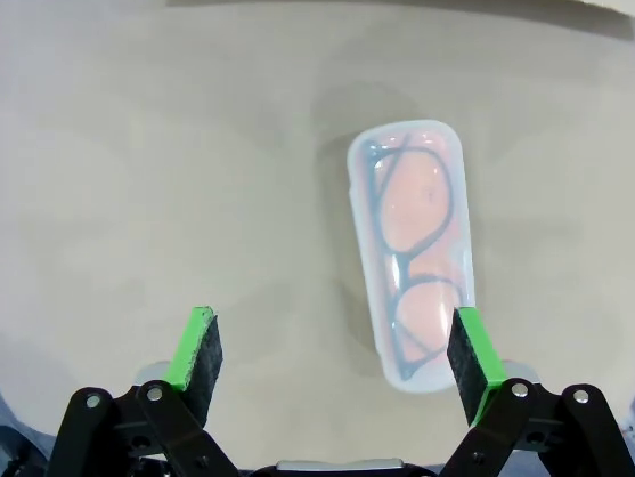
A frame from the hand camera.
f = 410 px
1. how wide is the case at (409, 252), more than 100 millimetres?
nope
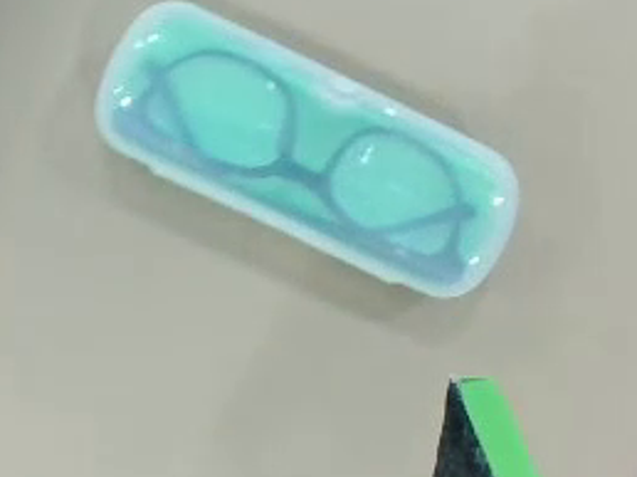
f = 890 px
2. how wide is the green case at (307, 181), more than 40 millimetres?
yep
